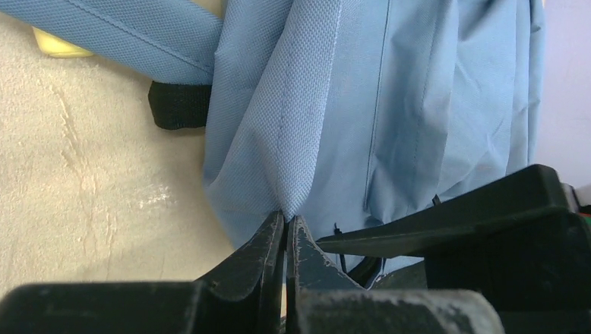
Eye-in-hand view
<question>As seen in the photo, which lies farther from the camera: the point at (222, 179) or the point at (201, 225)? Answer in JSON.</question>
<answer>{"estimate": "point at (201, 225)"}</answer>
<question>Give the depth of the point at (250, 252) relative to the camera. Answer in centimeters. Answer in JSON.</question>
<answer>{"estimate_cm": 9.6}</answer>
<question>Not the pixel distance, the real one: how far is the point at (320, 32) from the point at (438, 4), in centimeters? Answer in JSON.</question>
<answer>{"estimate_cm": 17.0}</answer>
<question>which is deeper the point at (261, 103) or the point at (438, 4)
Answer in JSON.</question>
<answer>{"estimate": "point at (438, 4)"}</answer>
